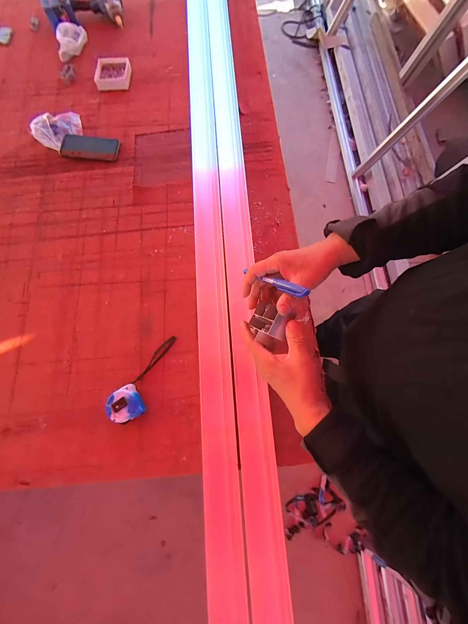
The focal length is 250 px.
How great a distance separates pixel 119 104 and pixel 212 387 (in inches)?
35.66

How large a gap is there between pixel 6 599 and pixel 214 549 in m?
1.337

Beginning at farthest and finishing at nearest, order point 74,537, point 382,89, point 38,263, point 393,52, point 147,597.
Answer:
point 393,52
point 382,89
point 74,537
point 147,597
point 38,263

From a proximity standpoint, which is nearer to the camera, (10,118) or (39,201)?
(39,201)

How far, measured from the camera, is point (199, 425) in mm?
533

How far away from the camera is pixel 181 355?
0.573 m

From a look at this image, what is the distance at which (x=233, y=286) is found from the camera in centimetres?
76.0

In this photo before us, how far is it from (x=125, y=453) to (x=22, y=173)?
833 mm

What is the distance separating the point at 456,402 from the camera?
0.690 ft

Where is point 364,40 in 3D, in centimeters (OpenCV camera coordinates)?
(95.8, -198.7, 181.7)

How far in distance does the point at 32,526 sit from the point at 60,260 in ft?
4.201

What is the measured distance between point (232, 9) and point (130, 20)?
35.4 centimetres

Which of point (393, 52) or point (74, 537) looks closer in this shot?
point (74, 537)

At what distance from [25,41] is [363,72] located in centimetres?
199.2

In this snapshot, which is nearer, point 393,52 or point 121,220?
point 121,220

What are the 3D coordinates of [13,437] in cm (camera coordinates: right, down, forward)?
(-48.2, 27.4, 54.2)

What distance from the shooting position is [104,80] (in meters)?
0.787

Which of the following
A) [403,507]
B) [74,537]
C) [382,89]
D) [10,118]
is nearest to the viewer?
[403,507]

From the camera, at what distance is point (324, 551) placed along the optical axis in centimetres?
101.2

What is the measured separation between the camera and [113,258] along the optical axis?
25.33 inches

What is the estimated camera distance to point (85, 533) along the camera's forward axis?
3.586ft

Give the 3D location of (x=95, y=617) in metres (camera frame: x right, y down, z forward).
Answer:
(-0.553, 1.225, 0.995)

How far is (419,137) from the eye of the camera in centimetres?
152.3
